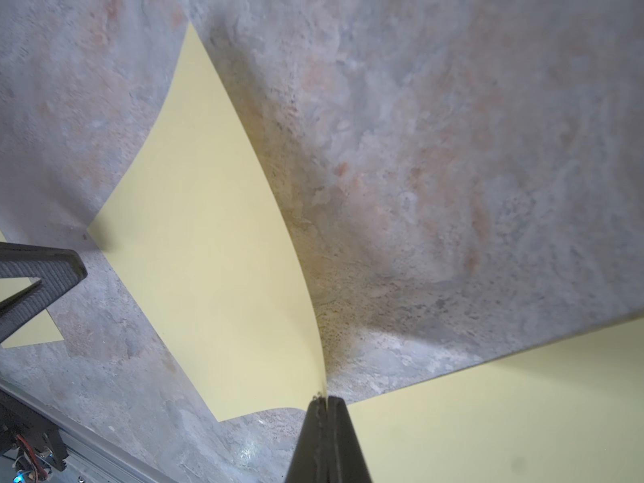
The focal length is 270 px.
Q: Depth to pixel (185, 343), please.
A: Estimated at 17.1 cm.
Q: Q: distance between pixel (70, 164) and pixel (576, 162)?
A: roughly 23.9 cm
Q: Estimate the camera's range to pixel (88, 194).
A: Its depth is about 16.5 cm.
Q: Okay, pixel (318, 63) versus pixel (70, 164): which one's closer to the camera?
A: Pixel (318, 63) is nearer the lens.
